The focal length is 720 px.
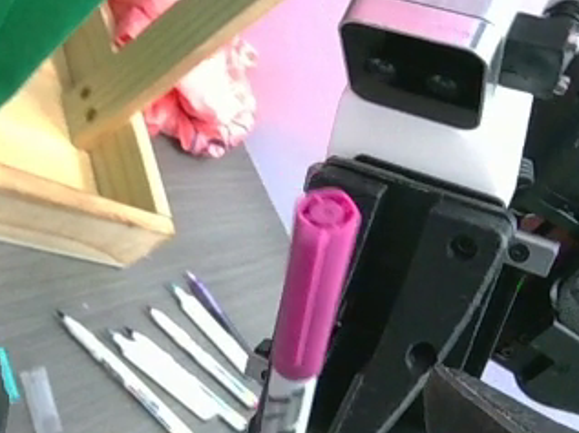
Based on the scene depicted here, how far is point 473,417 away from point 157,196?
41.2 cm

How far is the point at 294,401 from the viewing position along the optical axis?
15.7 cm

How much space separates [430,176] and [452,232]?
0.103 ft

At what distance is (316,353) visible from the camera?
0.151m

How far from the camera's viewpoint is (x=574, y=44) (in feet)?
0.651

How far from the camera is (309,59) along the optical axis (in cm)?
85.5

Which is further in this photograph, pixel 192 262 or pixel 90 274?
pixel 192 262

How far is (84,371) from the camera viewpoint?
1.430ft

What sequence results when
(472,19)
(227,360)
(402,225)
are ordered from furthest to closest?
(227,360)
(402,225)
(472,19)

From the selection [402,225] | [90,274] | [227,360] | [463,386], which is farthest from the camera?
[227,360]

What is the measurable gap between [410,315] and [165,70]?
0.345 m

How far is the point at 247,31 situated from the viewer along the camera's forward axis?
0.884 metres

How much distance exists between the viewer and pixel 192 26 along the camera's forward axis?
0.493m

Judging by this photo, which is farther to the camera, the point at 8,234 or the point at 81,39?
the point at 81,39

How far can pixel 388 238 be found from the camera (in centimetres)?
21.9

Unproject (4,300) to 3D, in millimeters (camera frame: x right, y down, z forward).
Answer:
(-169, 49, 409)

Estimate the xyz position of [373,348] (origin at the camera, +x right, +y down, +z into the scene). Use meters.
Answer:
(0.026, 0.041, 0.221)

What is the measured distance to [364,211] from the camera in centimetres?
21.0

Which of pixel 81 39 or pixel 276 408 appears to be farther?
pixel 81 39

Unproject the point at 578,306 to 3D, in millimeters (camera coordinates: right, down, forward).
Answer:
(116, 37, 295)

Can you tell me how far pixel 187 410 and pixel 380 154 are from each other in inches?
12.95

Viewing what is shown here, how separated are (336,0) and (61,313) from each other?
539 mm
